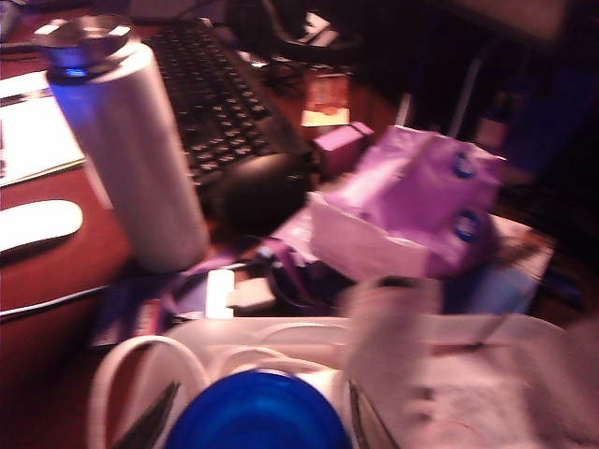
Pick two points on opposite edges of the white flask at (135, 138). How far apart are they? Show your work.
Physical size ~ 6.2 cm
Opposite edges: (87, 155), (175, 126)
Apparent size = sqrt((175 - 87)**2 + (155 - 126)**2) = 93 px
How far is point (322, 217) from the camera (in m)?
0.311
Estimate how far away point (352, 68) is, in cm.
60.6
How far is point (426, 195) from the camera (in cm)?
30.9
